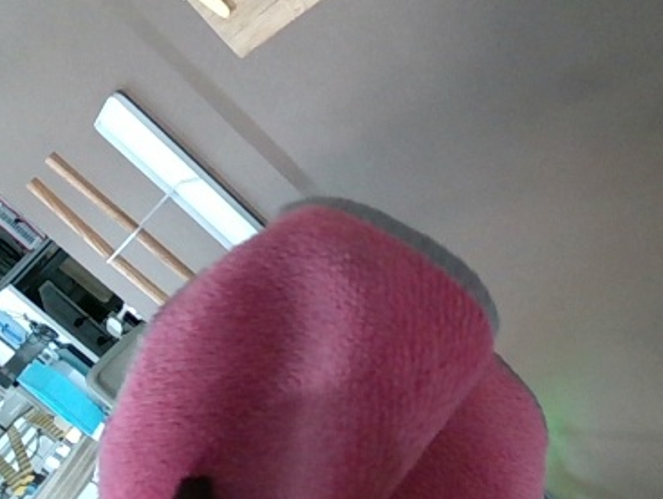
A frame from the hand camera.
Operator: Based on this photo, what's the distance between pixel (602,46) and the cloth at (317,366)? Answer in a sentence.
Robot: Going straight from pixel (602,46) to the cloth at (317,366) covers 32.0 cm.
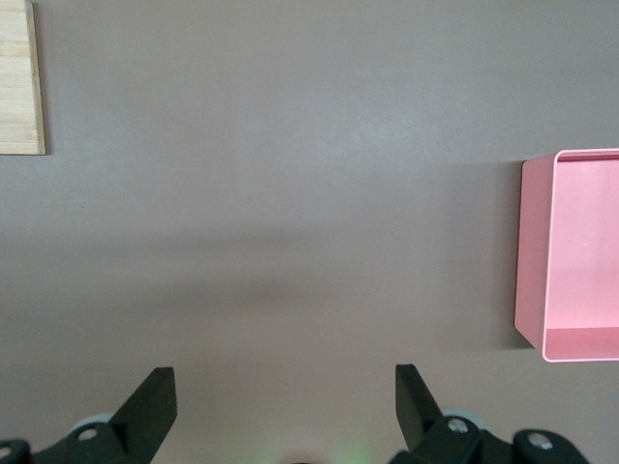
Operator: Based on this photo, what's the distance between the pink bin at (534,251) and pixel (191,101)? Answer in a sentence.
Robot: Going straight from the pink bin at (534,251) to pixel (191,101) covers 60.2 cm.
